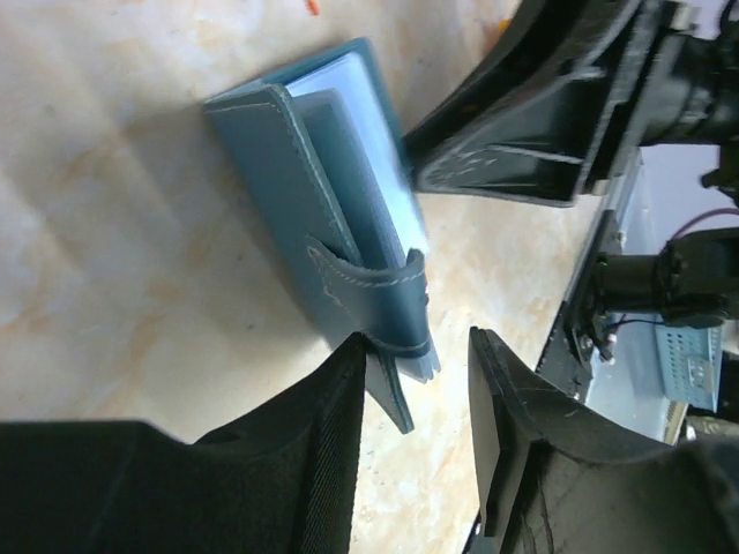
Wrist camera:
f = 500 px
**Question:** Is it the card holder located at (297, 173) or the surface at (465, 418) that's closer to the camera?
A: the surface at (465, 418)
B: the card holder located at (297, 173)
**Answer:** B

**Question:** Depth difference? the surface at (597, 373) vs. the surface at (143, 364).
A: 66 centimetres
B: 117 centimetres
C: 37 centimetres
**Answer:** C

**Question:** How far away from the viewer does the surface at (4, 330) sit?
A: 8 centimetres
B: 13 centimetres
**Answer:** B

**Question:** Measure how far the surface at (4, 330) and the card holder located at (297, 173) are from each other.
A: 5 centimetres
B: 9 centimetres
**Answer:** B

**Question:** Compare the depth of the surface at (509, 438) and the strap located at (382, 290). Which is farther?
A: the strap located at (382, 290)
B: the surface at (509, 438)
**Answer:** A

